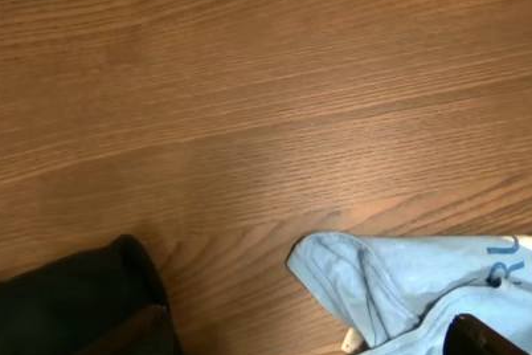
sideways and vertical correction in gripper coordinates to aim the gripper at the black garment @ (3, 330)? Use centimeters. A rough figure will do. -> left: 19 centimeters, down: 13 centimeters
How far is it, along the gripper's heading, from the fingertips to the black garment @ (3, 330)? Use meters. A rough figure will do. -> 0.12 meters
